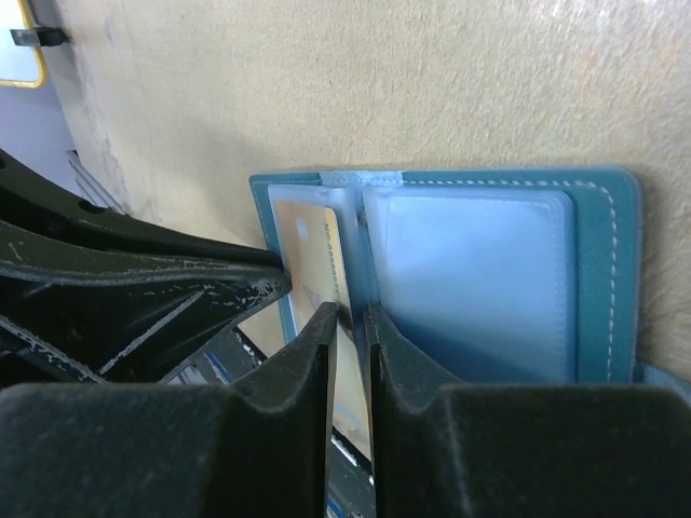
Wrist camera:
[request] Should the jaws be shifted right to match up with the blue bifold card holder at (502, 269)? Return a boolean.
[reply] true
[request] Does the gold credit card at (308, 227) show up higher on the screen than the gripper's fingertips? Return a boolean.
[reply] True.
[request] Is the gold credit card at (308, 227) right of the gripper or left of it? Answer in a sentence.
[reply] In the photo, the gold credit card at (308, 227) is found to the left of the gripper.
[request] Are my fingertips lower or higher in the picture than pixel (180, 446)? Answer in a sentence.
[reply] In the picture, the fingertips appear higher than pixel (180, 446).
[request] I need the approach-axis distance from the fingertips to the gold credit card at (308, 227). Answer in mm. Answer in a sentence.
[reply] The forward offset of the gold credit card at (308, 227) from the gripper's fingertips along the approach axis is 28 mm.
